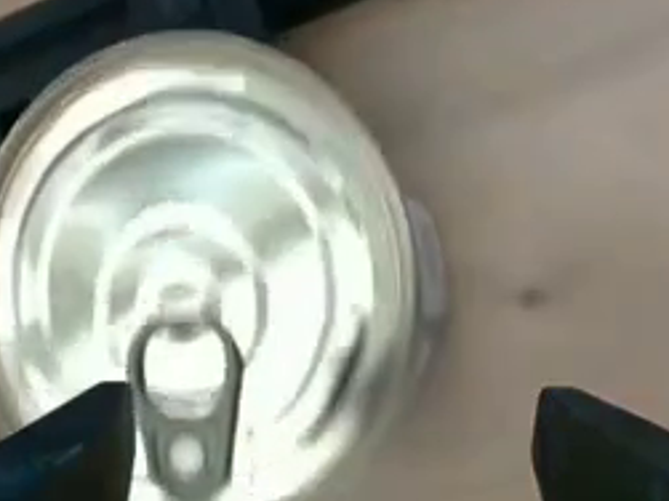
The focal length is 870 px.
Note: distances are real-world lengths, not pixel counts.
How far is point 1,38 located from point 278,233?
0.306 feet

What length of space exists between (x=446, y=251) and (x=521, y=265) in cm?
1.5

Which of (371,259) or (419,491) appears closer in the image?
(371,259)

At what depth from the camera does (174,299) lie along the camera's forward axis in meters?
0.148

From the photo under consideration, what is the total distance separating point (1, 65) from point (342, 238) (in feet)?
0.337

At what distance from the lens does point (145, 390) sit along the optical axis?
0.149 metres

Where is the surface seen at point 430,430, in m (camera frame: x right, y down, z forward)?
(0.019, 0.036, 0.176)

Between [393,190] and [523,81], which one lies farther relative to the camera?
[523,81]

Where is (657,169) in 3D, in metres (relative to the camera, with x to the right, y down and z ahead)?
(0.058, -0.015, 0.166)

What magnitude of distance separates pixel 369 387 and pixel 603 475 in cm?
5.2

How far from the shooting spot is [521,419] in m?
0.171

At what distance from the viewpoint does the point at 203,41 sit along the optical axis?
0.478 feet

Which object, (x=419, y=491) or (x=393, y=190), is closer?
(x=393, y=190)

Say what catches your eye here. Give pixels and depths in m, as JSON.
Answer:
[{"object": "tin", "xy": [187, 275], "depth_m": 0.148}]

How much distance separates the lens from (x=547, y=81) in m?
0.172

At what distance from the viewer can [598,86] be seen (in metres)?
0.169

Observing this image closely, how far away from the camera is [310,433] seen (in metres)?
0.140

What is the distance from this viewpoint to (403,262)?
0.449ft
